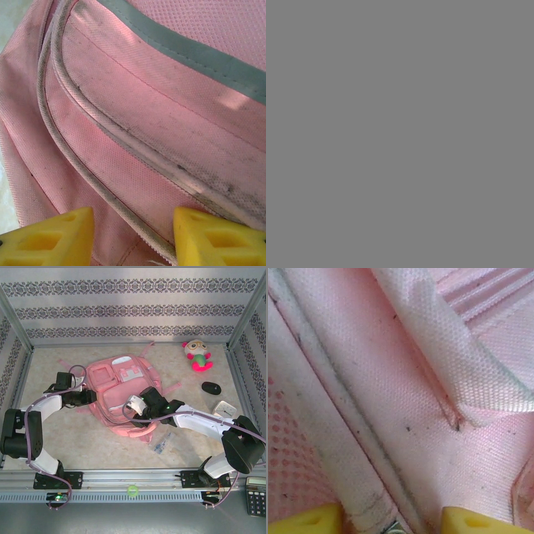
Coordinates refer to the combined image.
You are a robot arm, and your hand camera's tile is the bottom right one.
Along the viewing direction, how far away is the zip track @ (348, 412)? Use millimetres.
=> about 82mm
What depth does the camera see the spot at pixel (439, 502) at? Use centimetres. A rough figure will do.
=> about 10cm
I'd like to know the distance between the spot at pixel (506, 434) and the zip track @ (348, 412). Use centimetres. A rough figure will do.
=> about 6cm
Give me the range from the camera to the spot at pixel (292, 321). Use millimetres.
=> about 74mm
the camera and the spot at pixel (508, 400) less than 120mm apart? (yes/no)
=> yes
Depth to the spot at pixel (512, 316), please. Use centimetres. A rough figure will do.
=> about 11cm
